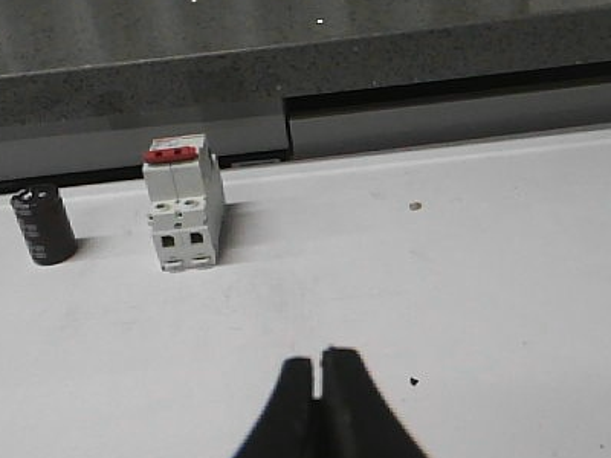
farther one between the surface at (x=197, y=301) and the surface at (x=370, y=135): The surface at (x=370, y=135)
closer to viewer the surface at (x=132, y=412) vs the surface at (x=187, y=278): The surface at (x=132, y=412)
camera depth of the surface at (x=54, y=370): 40.4 cm
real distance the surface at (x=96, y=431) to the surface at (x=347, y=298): 14.9 cm
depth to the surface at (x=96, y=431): 36.1 cm
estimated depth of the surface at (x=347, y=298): 42.6 cm
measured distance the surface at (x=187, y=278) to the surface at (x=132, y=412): 11.0 cm
